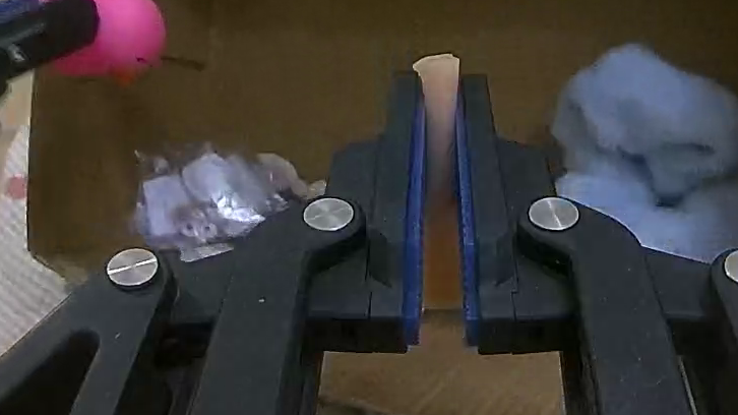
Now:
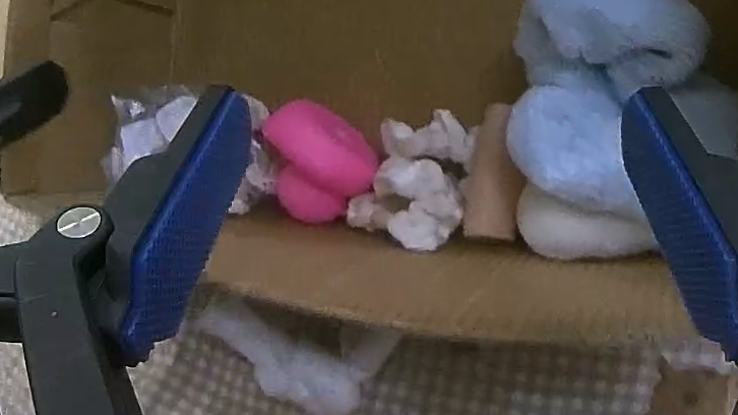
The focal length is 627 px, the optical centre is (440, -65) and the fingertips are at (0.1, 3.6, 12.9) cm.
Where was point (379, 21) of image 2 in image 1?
[413, 91]
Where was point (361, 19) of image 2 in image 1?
[394, 89]
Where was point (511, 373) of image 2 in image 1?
out of view
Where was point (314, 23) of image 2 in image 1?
[347, 90]
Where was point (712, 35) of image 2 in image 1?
out of view
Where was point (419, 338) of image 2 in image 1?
out of view
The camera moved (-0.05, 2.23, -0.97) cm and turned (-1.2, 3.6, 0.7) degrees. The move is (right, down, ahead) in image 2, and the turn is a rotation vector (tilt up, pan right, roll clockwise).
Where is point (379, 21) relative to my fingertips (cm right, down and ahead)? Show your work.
Match in image 1: (413, 91)
Lens distortion: small
With the camera's turn undone = (413, 91) rotated by (1.2, -3.6, -0.7) degrees = (375, 78)
Parallax in y = 78 - 21 = 57 px
Pixels from centre = 78 - (-65) = 143 px
Depth = (focal length * move down - pixels from centre * move ahead) / parallax = (627 * 2.23 - 143 * (-0.97)) / 57 = (1398.21 - (-138.71)) / 57 = 1536.92 / 57 = 27.0 cm
Right of the camera = (x - centre x) * depth / focal length = (379 - 440) * 27.0 / 627 = -2.6 cm
Down from the camera = (y - centre y) * depth / focal length = (21 - (-65)) * 27.0 / 627 = 3.7 cm
From the fingertips = (right, down, depth) - fingertips = (-2.6, 3.7, 27.0) - (0.1, 3.6, 12.9) = (-2.7, 0.1, 14.1) cm
Between the fingers? no
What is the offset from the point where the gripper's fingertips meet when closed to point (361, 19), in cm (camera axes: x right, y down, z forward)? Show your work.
Match in image 1: (394, 89)
Lens distortion: small
With the camera's turn undone = (394, 89) rotated by (1.2, -3.6, -0.7) degrees = (356, 77)
Parallax in y = 77 - 19 = 58 px
Pixels from centre = 77 - (-65) = 142 px
Depth = (focal length * move down - pixels from centre * move ahead) / parallax = (627 * 2.23 - 142 * (-0.97)) / 58 = (1398.21 - (-137.74)) / 58 = 1535.95 / 58 = 26.5 cm
Right of the camera = (x - centre x) * depth / focal length = (361 - 440) * 26.5 / 627 = -3.3 cm
Down from the camera = (y - centre y) * depth / focal length = (19 - (-65)) * 26.5 / 627 = 3.6 cm
From the fingertips = (right, down, depth) - fingertips = (-3.3, 3.6, 26.5) - (0.1, 3.6, 12.9) = (-3.4, 0.0, 13.6) cm
Between the fingers? no
